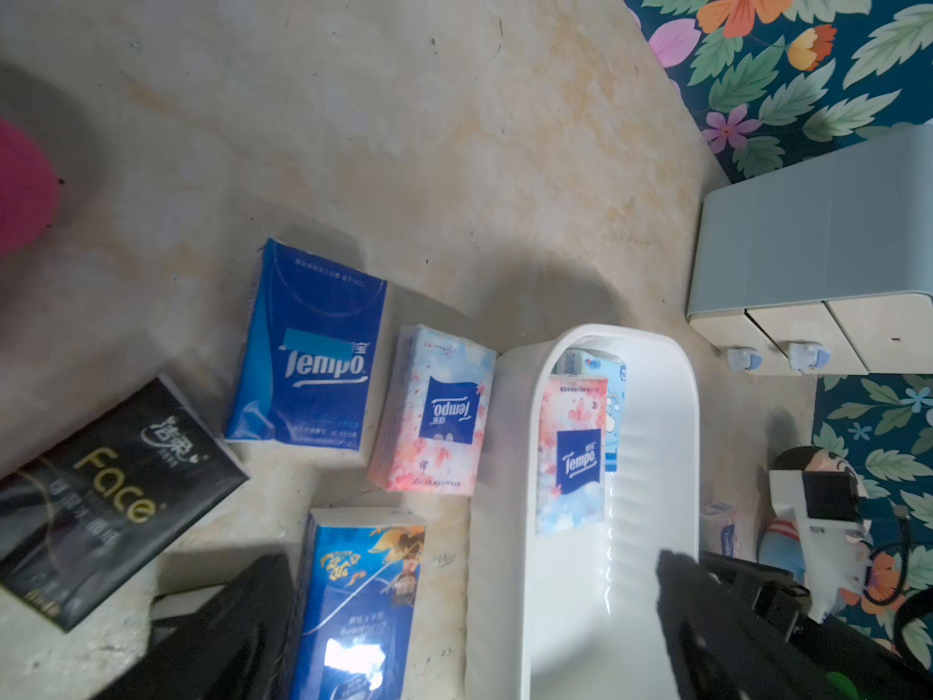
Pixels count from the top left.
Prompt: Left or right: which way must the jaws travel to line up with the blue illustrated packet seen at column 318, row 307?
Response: Left.

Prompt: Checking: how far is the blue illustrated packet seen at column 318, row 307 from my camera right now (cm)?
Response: 15.9 centimeters.

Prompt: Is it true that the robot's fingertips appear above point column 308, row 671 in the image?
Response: Yes.

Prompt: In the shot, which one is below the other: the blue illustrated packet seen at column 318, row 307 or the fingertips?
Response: The fingertips.

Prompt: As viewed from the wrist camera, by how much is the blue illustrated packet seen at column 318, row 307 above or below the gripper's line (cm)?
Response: 3.1 centimeters up.

